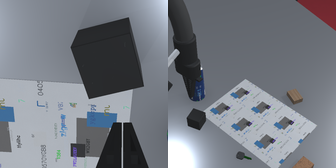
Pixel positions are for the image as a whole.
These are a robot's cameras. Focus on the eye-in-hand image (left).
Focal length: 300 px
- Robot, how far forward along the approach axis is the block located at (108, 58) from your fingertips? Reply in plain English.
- The block located at (108, 58) is 75 mm ahead.
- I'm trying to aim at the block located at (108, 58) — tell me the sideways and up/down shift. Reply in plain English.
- Move the gripper 10 mm left and 6 mm up.
